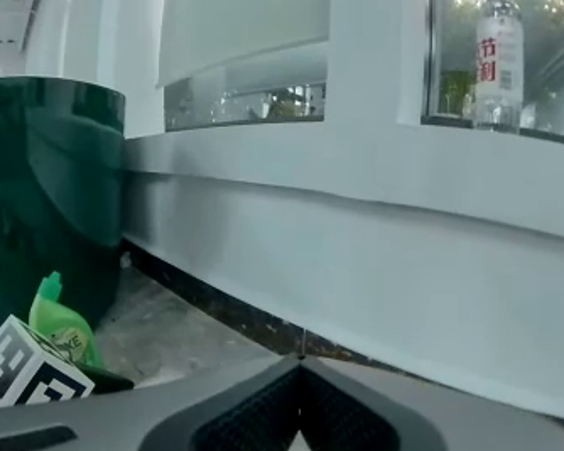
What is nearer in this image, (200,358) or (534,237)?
(534,237)

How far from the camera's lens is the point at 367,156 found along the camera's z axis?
0.286 meters

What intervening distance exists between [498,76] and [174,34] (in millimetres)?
901

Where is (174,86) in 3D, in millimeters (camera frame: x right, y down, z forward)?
(-392, -502, 835)

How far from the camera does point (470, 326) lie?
0.256 meters

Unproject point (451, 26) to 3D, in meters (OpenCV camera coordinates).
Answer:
(0.222, -0.271, 0.250)

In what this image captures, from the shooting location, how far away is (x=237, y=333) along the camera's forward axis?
1.725ft

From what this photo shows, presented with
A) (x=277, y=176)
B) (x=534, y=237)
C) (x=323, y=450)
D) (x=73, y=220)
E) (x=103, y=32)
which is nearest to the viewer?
(x=323, y=450)

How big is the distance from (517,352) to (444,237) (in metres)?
0.181

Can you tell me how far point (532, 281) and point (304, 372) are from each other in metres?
0.293

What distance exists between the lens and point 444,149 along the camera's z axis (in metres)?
0.233

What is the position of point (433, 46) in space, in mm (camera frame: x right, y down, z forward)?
(196, -241, 267)

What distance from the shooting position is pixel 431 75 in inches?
10.61

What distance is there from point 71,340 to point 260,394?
394mm

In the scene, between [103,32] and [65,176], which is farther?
[103,32]

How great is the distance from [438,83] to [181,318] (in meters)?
0.665

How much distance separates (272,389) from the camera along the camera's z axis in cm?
8.3

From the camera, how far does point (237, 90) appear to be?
2.455ft

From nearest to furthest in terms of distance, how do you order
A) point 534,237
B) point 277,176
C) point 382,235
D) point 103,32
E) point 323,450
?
point 323,450 → point 534,237 → point 382,235 → point 277,176 → point 103,32

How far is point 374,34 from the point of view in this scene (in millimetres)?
249

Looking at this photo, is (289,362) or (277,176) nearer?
(289,362)

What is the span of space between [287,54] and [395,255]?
489 millimetres

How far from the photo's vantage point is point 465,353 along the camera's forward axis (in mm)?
261
